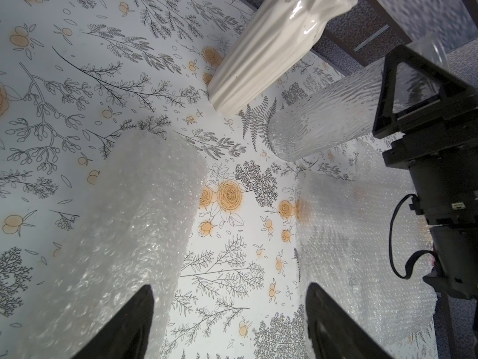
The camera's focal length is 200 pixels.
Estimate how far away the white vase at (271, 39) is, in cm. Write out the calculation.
Real size ≈ 5.7 cm
Opposite edges: (251, 19), (295, 63)
Apparent size = √((295 - 251)² + (63 - 19)²) = 62 px
Depth = focal length · real size / apparent size = 200 · 5.7 / 62 = 18.4 cm
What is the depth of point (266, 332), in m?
0.28
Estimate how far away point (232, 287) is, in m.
0.26
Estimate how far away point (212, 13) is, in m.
0.32
